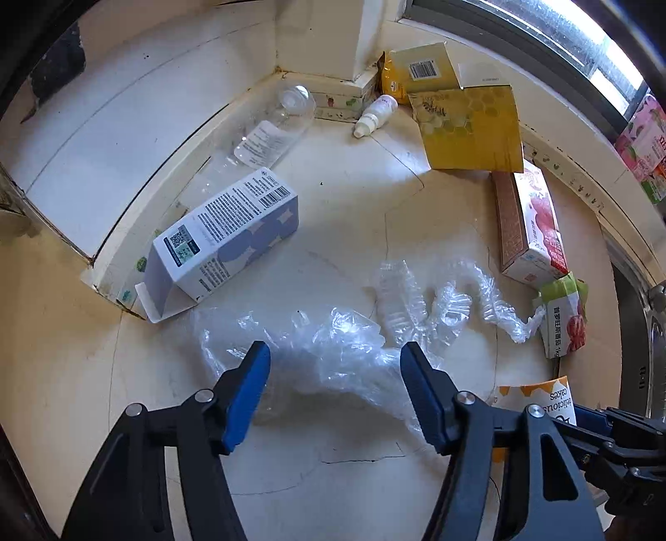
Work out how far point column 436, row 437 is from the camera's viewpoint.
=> Around 0.066 meters.
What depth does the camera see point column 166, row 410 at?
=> I'd say 0.068 meters.
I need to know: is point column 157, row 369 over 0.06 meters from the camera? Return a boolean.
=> True
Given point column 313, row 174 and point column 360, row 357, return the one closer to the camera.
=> The nearer one is point column 360, row 357.
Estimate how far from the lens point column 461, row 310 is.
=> 0.164 meters.
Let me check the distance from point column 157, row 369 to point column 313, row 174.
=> Just about 0.194 meters.
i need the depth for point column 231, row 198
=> 0.150 meters.
